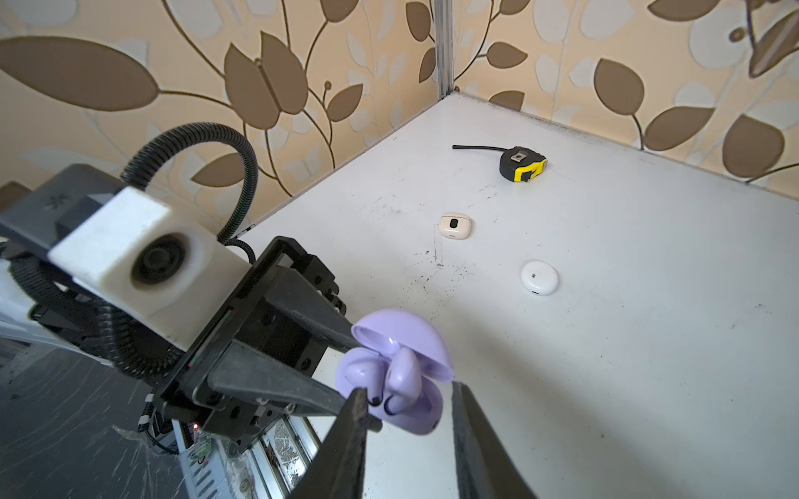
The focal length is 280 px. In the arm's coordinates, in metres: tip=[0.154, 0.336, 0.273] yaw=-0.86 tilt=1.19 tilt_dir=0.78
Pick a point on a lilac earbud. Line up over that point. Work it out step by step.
Lilac earbud: at (403, 376)
Spot straight below the gripper: (417, 421)
Error right in the picture ≈ -0.002 m
Error up in the picture ≈ 0.011 m
Picture right, in the arm's axes = (cos(yaw), sin(yaw)) = (cos(-0.86), sin(-0.86)) = (0.652, -0.758)
Picture up, in the arm's axes = (-sin(yaw), cos(yaw)) = (0.758, 0.652)
Move = error right * picture right + error up * picture up = -0.002 * (0.652, -0.758) + 0.011 * (0.758, 0.652) = (0.007, 0.009) m
Target = tip + move = (0.154, 0.336) + (0.007, 0.009) = (0.161, 0.345) m
Length of the move = sqrt(0.007^2 + 0.009^2) = 0.011 m
Already lined up (within 0.02 m)? 0.011 < 0.02, so yes
